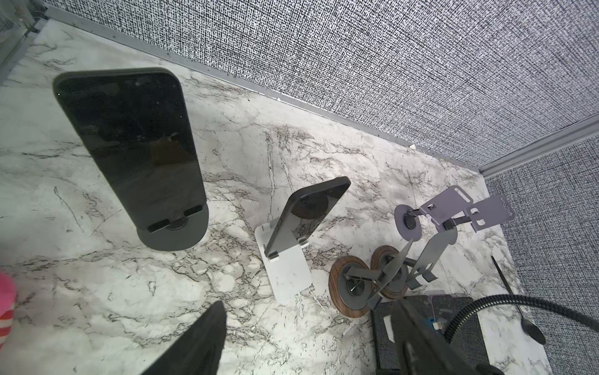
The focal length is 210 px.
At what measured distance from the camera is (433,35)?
0.396 m

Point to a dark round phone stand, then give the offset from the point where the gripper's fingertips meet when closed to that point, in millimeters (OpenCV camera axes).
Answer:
(175, 233), offset (-178, 1, 187)

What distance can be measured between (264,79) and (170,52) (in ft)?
0.583

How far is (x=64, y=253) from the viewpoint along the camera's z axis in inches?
9.10

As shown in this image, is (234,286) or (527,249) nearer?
(234,286)

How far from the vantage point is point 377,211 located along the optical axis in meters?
0.458

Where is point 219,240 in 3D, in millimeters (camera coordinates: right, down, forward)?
(-129, 66, 303)

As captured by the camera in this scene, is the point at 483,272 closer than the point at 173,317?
No

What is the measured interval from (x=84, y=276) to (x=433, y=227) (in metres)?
0.633

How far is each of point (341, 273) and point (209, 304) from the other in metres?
0.203

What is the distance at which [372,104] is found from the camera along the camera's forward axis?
1.721 feet

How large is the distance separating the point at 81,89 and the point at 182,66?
0.301m

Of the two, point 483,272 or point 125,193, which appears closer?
point 125,193

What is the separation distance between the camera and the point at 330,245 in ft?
1.243

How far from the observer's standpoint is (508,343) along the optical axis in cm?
49.3

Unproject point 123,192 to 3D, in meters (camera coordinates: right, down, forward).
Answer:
(-0.163, 0.000, 0.184)

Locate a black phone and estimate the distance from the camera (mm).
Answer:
(129, 146), 167 mm

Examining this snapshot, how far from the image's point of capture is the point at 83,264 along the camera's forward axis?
235 mm

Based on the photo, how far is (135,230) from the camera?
0.869 ft
